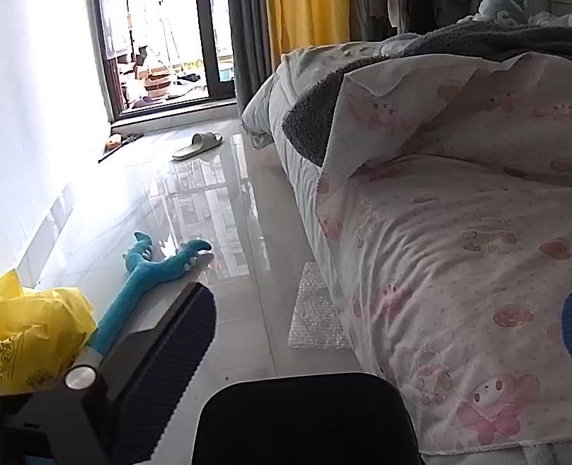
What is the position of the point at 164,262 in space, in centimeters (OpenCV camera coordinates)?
(-32.8, 8.7, 114.1)

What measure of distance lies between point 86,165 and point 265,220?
1.03 meters

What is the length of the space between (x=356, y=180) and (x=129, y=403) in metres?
0.50

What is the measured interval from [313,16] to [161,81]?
146.6cm

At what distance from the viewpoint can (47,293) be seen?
2.910 feet

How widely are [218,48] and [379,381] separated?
2.21 meters

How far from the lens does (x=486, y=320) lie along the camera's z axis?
29.3 cm

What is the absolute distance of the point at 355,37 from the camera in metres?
2.01

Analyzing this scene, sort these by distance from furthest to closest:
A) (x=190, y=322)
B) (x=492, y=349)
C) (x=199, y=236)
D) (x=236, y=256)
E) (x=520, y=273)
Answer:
(x=199, y=236) → (x=236, y=256) → (x=520, y=273) → (x=492, y=349) → (x=190, y=322)

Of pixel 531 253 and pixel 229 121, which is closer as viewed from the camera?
pixel 531 253

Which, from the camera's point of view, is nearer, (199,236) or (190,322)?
(190,322)

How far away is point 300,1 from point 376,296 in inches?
70.98

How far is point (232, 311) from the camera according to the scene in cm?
101.5

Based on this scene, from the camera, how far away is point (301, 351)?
2.893 ft

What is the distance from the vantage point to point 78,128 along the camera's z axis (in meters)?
1.80

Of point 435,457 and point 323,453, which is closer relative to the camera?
point 435,457

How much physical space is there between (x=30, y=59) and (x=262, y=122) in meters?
0.92

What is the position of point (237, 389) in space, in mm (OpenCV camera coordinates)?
(-61, 179, 475)

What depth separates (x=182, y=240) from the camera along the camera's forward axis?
1311 mm

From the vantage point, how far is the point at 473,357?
0.936 ft

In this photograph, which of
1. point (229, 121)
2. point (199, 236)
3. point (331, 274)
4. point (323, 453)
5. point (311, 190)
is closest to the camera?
point (323, 453)

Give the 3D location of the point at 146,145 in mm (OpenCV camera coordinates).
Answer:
(-715, -407, 2086)

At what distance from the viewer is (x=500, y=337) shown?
277 mm
